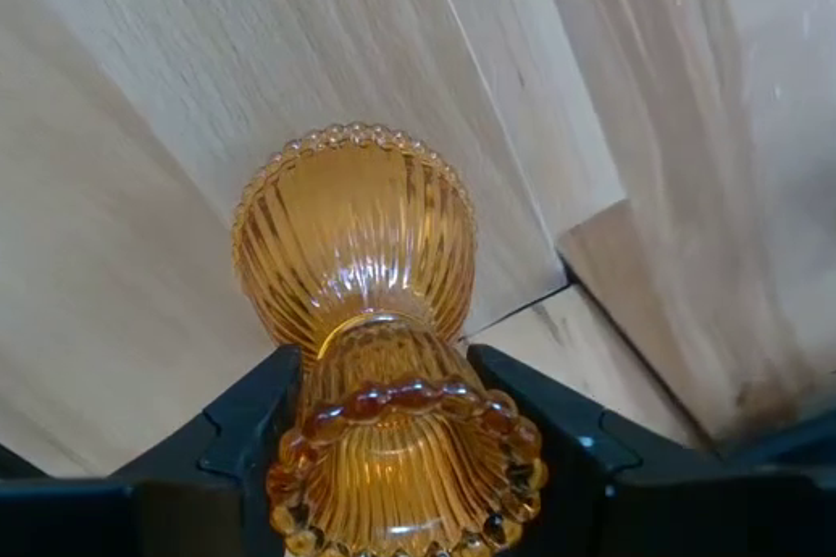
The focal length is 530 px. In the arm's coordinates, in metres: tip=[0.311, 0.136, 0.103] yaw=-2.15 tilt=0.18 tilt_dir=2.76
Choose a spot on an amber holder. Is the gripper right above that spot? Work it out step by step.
Amber holder: pixel (375, 284)
Spot straight below the gripper: (394, 362)
Error right in the picture ≈ -0.004 m
Error up in the picture ≈ 0.009 m
Picture right, in the arm's axes = (cos(yaw), sin(yaw)) = (cos(-2.15), sin(-2.15)) = (-0.547, -0.837)
Picture up, in the arm's axes = (-sin(yaw), cos(yaw)) = (0.837, -0.547)
Move = error right × picture right + error up × picture up = -0.004 × (-0.547, -0.837) + 0.009 × (0.837, -0.547) = (0.010, -0.002) m
Goal = tip + move = (0.311, 0.136) + (0.010, -0.002) = (0.321, 0.134) m
Distance to move = √(0.010² + (-0.002)²) = 0.010 m
Lined up (within 0.02 m)? 0.010 < 0.02, so yes
